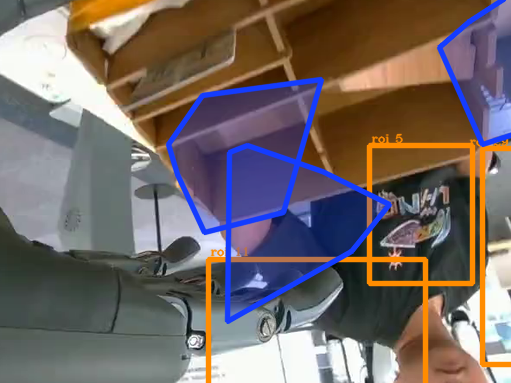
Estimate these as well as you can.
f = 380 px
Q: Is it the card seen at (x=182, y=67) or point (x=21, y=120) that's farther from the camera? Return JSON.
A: {"result": "point (x=21, y=120)"}
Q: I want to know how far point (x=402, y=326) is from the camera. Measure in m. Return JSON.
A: {"result_m": 0.84}
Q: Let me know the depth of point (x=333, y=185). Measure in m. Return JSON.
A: {"result_m": 0.27}
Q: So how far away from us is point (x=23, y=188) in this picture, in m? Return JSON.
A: {"result_m": 2.15}
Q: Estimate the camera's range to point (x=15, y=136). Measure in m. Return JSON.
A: {"result_m": 1.65}
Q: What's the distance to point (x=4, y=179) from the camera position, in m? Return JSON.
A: {"result_m": 2.01}
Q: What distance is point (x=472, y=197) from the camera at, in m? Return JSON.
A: {"result_m": 0.94}
